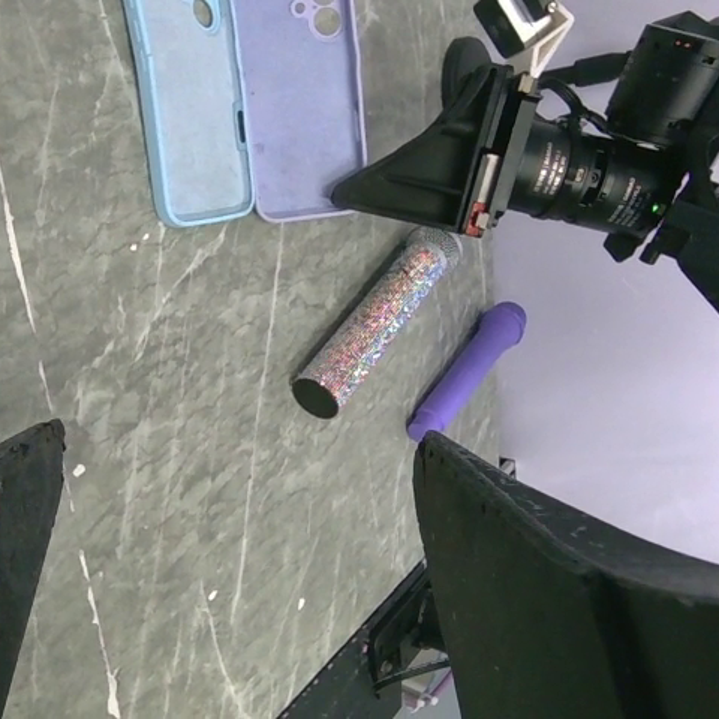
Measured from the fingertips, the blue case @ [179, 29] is 296 millimeters away.
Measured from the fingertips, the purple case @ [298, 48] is 351 millimeters away.
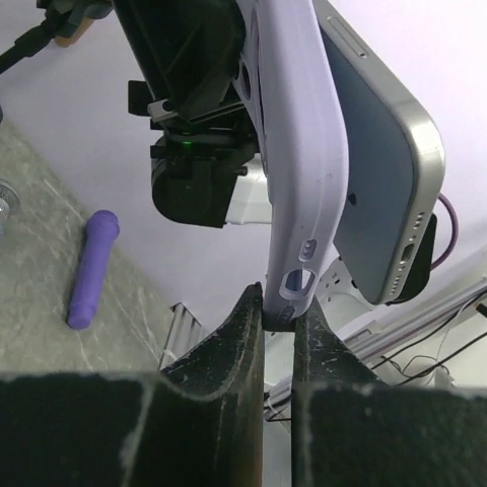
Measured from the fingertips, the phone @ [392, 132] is 74 millimeters away.
